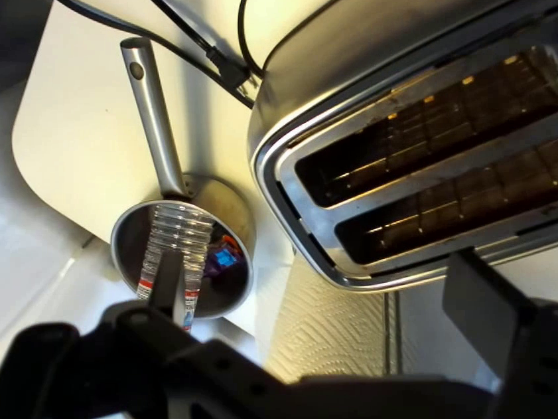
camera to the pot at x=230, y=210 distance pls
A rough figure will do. 48 cm
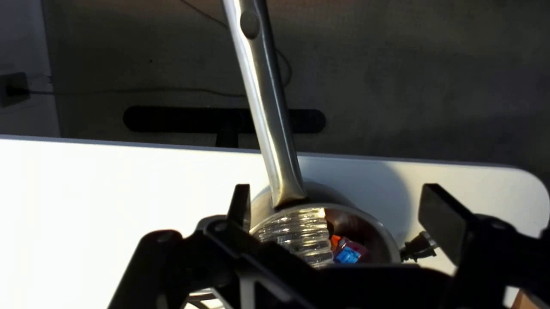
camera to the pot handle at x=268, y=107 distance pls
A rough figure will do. 20 cm
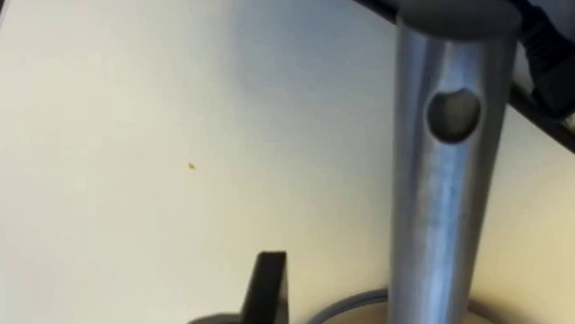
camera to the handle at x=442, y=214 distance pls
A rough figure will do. 15 cm
